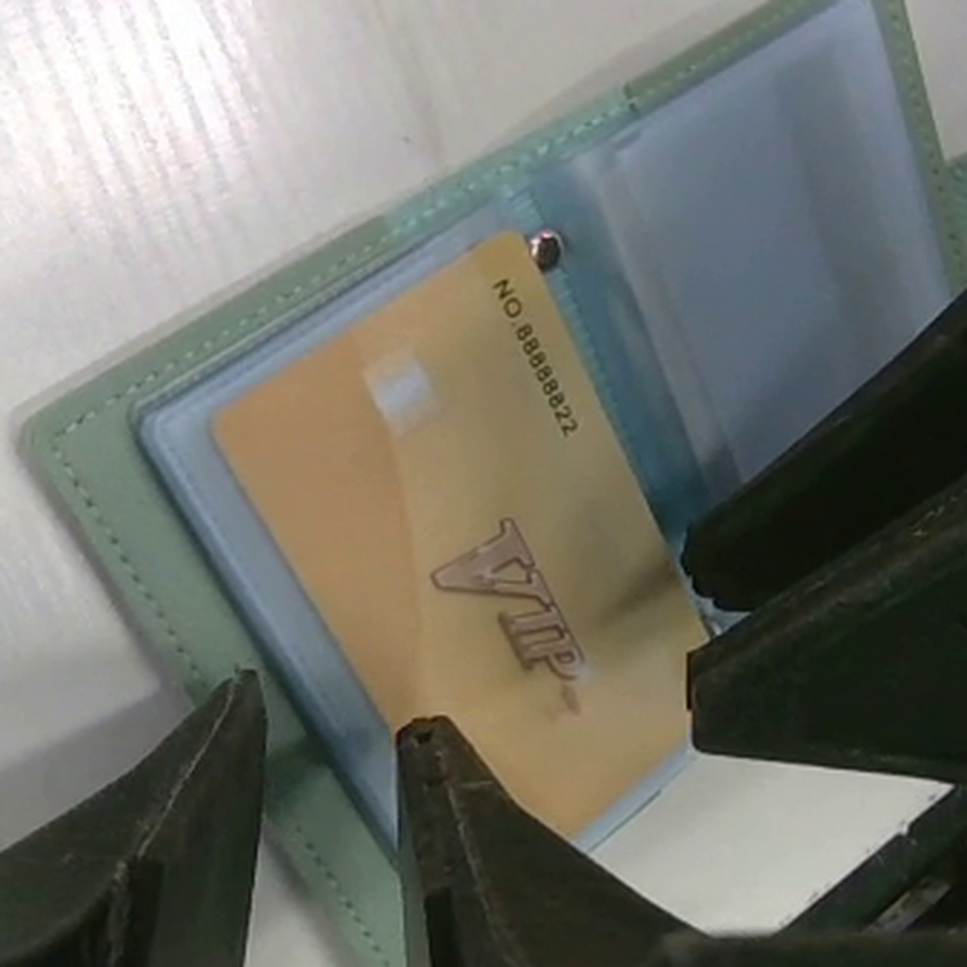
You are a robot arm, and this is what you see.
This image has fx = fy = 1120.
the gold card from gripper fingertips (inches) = 1.6
